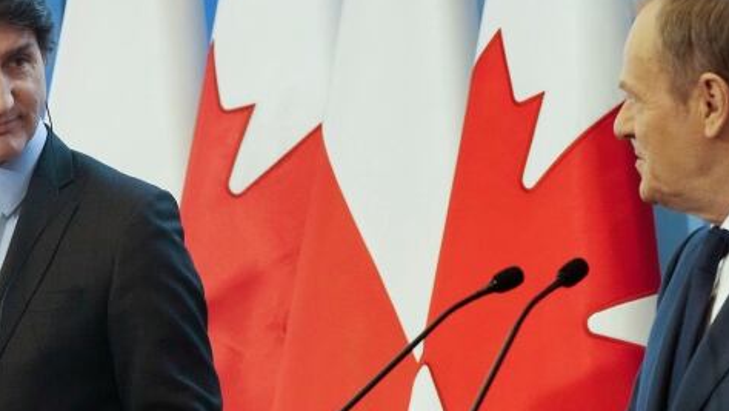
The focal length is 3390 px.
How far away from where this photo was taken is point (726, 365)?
4.31 meters

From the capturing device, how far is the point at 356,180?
6614mm

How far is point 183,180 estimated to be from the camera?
7.19m

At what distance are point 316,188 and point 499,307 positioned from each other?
0.70 m

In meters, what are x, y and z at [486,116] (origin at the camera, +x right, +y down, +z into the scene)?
(0.23, -0.16, 6.26)

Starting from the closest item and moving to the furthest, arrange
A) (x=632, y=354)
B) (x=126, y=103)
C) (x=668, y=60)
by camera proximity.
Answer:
(x=668, y=60), (x=632, y=354), (x=126, y=103)

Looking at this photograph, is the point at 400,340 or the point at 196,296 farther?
the point at 400,340

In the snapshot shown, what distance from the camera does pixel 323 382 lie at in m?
6.46

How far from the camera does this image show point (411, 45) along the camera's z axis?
6.57m

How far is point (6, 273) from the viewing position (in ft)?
16.1

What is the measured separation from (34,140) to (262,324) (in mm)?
1729

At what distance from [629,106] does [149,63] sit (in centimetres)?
273

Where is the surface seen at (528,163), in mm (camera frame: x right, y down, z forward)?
(299, -76, 6190)

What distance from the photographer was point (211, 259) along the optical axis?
691cm

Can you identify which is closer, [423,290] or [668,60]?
[668,60]

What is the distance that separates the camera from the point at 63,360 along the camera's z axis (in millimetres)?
4837

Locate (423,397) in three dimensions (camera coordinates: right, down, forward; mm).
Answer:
(109, 354, 6236)

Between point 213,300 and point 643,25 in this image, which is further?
point 213,300

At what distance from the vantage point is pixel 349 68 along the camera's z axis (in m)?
6.66

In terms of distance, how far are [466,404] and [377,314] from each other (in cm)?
41

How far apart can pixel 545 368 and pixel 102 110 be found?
162 cm

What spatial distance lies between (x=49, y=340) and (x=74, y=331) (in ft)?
0.14

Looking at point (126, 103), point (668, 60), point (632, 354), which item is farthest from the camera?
point (126, 103)
